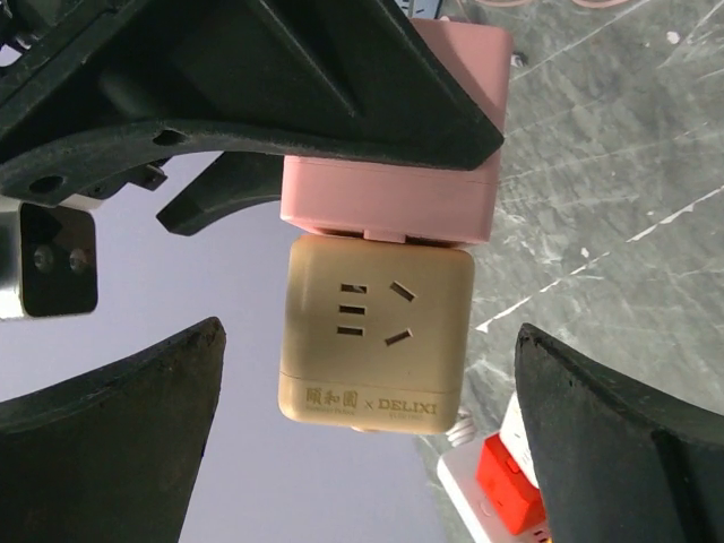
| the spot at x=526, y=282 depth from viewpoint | 0.407 metres |
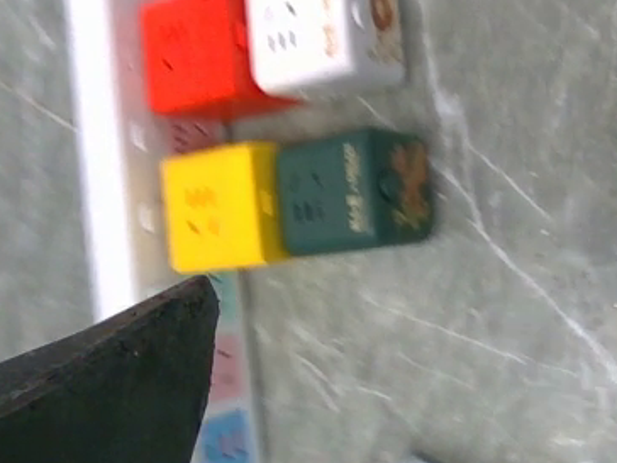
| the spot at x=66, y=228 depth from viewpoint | 0.523 metres |
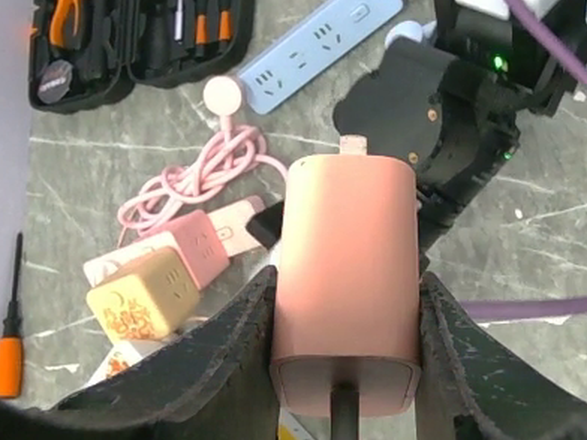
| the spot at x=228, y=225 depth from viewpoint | 0.602 metres |
